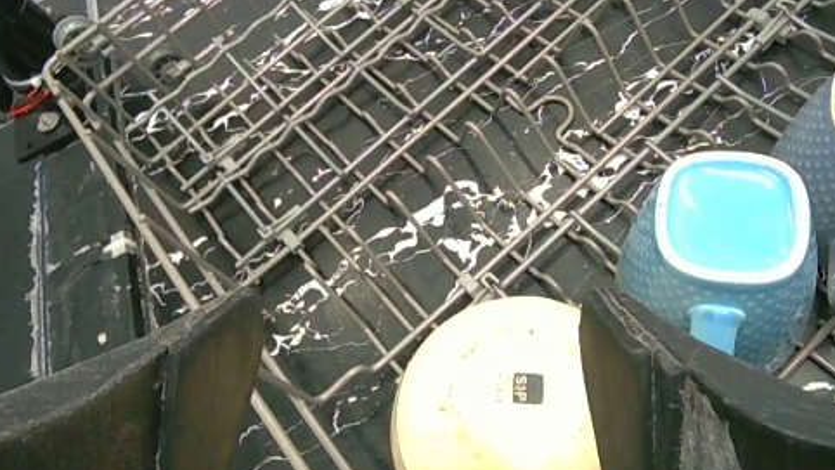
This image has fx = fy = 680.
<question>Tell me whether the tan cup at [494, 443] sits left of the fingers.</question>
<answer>nope</answer>
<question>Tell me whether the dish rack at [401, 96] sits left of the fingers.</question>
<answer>yep</answer>
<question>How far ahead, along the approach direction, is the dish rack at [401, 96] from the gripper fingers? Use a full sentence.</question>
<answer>Depth-wise, along the approach, the dish rack at [401, 96] lies in front of the fingers by 0.27 m.</answer>
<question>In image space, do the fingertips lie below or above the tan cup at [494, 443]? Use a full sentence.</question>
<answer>The fingertips appear above the tan cup at [494, 443] in the shot.</answer>
